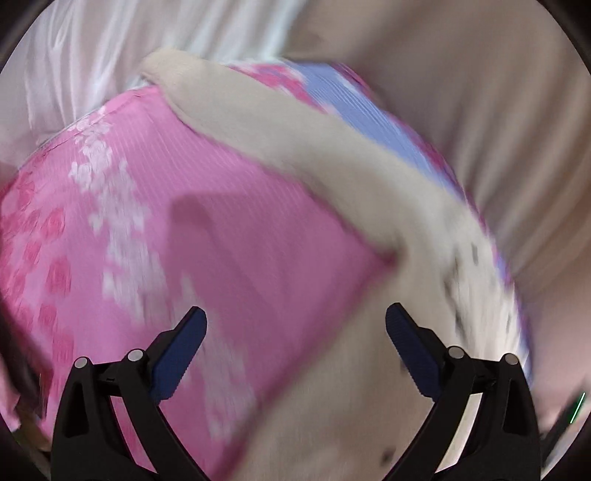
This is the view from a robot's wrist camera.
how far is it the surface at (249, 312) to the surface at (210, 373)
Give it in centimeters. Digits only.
5.9

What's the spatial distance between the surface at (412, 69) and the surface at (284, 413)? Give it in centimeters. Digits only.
54.4

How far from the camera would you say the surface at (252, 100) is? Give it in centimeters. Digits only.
24.3

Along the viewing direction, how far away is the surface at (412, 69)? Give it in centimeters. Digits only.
29.5

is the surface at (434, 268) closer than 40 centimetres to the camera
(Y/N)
Y.

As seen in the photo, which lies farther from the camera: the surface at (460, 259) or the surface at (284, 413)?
surface at (460, 259)

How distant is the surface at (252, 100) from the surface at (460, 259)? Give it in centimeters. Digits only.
36.9

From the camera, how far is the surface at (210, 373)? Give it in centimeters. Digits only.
14.0

